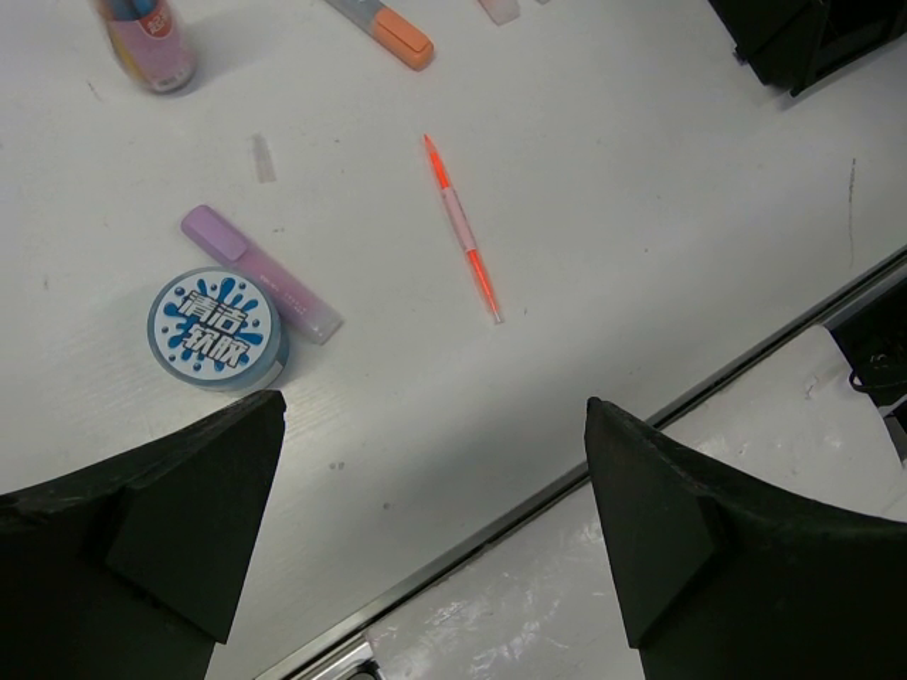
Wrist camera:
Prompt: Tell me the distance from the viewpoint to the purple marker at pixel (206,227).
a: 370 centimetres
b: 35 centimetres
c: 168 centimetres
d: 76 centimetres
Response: b

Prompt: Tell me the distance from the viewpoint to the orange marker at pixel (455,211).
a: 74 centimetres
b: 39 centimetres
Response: b

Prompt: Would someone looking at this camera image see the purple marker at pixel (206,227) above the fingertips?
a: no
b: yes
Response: b

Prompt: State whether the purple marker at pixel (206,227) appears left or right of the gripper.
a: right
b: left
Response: b

